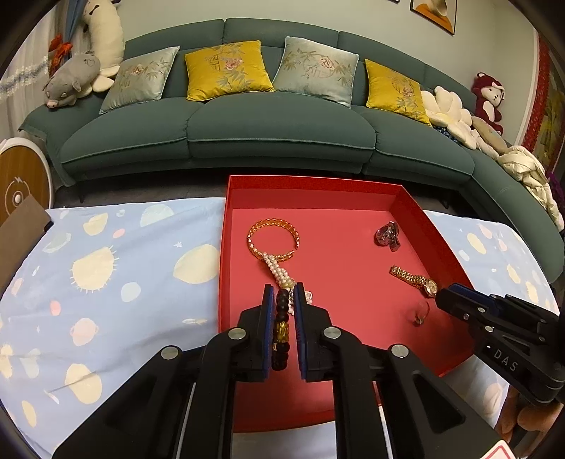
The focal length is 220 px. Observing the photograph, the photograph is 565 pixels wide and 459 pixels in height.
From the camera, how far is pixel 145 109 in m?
0.673

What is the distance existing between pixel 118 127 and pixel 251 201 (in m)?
0.795

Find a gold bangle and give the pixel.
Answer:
(273, 238)

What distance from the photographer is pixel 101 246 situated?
19.9 centimetres

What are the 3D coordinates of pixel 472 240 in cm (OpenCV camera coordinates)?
(34.3, 0.5, 28.9)

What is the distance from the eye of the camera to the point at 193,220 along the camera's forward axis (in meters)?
0.247

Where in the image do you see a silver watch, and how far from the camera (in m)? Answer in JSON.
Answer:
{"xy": [386, 236], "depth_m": 0.245}

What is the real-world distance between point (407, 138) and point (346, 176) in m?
0.336

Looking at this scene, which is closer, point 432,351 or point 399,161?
point 432,351

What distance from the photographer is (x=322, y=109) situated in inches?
30.13

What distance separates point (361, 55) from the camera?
0.943m

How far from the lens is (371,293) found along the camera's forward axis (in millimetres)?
206

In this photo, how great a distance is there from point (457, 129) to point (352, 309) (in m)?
1.408

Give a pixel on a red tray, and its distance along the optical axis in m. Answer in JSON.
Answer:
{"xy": [352, 189], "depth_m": 0.273}

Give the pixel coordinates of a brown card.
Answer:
(21, 233)

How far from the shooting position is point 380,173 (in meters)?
0.869

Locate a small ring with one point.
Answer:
(420,313)

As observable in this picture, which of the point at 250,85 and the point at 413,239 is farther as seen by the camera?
the point at 250,85

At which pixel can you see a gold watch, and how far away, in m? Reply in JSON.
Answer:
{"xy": [414, 281], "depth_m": 0.212}

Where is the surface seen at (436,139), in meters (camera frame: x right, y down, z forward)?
(0.742, -0.471, 0.791)

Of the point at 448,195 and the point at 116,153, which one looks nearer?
the point at 116,153

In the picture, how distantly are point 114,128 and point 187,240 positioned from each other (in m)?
0.806

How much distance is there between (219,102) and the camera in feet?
2.419
